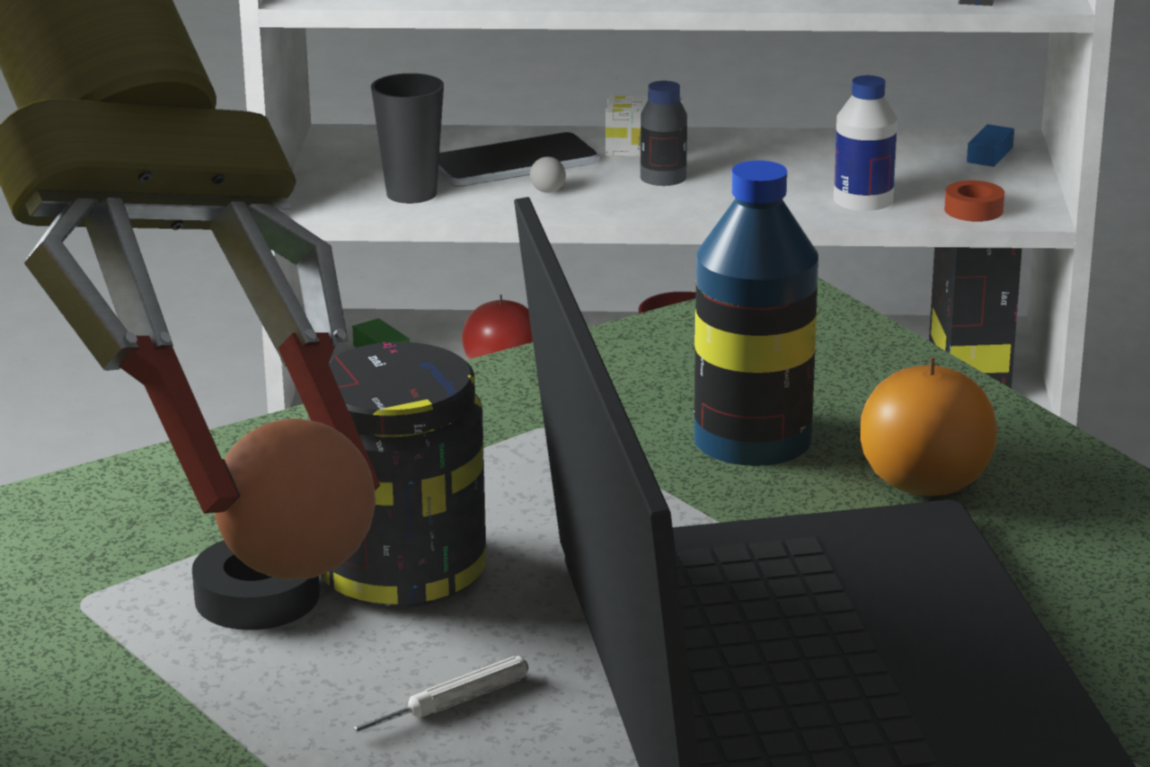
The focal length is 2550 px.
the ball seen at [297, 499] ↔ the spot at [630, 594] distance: 0.24 m.
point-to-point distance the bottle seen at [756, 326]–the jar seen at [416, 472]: 0.23 m.
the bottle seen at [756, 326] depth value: 1.39 m.
